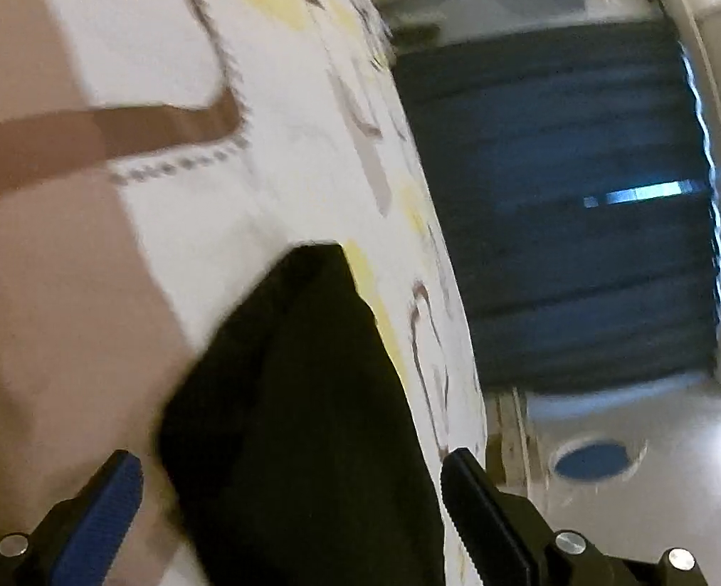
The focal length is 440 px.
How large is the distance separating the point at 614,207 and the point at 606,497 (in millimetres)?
2155

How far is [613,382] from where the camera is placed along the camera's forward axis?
343.9 centimetres

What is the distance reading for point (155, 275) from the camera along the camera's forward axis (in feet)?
0.438

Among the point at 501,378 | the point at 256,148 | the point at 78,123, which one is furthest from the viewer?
the point at 501,378

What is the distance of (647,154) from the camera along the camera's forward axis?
9.199 feet

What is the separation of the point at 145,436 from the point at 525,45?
3501 mm

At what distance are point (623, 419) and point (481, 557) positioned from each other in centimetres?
407.6

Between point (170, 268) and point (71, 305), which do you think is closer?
point (71, 305)

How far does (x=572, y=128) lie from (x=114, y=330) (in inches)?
137.43

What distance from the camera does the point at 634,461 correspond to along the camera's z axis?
2.757 meters

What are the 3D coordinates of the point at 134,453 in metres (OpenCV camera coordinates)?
(-0.064, 0.046, 0.107)

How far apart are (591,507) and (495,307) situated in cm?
173.7

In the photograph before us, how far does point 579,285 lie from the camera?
10.620ft

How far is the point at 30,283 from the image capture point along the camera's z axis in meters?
0.086

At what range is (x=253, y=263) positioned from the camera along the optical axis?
0.662 feet

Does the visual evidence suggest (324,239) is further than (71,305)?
Yes

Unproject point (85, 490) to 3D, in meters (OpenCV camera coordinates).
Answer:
(-0.059, 0.043, 0.074)

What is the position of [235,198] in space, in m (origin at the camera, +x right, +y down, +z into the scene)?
(-0.058, -0.046, 0.200)

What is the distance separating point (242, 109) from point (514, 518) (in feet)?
0.775

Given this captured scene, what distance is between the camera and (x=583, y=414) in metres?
3.509

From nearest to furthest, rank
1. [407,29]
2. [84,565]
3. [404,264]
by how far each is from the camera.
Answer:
[84,565] < [404,264] < [407,29]

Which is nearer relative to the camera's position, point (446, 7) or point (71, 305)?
point (71, 305)

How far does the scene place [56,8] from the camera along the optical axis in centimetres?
9.8
